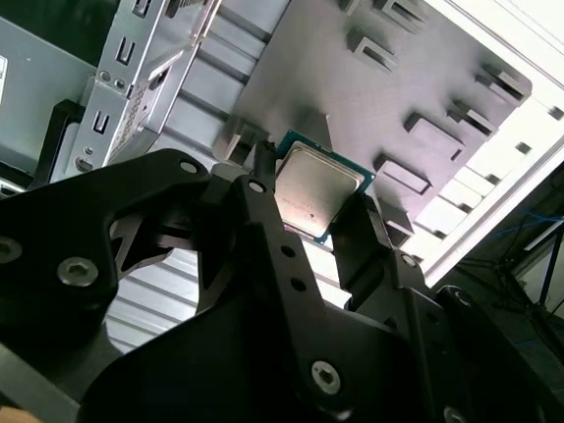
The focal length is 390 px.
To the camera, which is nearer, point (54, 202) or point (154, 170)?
point (54, 202)

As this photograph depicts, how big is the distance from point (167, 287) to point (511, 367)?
1.422ft

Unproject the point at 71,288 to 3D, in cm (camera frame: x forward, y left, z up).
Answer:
(6.3, 3.4, -1.3)

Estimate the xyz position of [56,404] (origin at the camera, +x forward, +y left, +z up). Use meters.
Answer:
(0.058, 0.034, -0.029)

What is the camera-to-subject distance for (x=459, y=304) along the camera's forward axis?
110 mm

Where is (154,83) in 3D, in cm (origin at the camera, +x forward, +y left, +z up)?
(29.8, 9.8, 9.8)

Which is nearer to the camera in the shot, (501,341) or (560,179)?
(501,341)

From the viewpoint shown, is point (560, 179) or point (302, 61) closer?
point (302, 61)

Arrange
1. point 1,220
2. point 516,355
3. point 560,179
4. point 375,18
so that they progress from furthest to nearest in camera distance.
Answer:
point 560,179
point 375,18
point 516,355
point 1,220

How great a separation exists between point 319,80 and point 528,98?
191 millimetres

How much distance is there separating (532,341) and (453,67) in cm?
185.1

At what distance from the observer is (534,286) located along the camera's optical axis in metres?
1.377

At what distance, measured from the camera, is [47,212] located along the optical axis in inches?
2.95

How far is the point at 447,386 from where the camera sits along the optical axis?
0.074m

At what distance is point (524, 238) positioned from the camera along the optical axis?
139.8 cm

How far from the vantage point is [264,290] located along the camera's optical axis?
0.262ft

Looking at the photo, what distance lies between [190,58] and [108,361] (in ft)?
1.013

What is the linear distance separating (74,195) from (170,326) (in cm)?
46.8

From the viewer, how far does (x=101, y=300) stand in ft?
0.211

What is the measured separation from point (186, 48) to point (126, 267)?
7.98 inches

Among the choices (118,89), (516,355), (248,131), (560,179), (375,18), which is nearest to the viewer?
(516,355)

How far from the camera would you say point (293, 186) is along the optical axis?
147 millimetres

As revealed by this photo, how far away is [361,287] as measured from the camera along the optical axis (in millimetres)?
129
